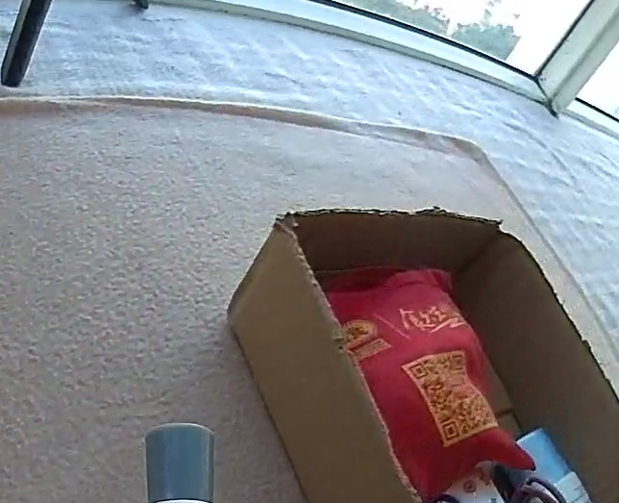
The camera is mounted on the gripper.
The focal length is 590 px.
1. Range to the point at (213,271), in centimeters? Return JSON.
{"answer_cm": 29.0}
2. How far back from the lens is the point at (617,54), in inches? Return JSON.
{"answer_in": 38.8}
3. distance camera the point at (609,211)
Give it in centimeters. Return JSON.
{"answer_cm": 73.8}
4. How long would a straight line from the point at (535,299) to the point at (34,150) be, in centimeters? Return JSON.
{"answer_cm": 28.8}
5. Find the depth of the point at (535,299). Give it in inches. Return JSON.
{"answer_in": 12.7}
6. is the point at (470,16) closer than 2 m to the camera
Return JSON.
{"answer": true}
